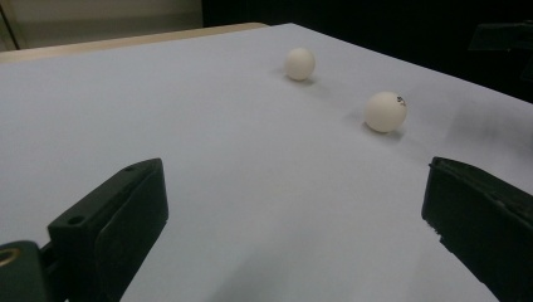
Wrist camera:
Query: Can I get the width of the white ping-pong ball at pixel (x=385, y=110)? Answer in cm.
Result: 3.7 cm.
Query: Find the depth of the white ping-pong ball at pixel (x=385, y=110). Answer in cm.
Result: 25.4 cm.
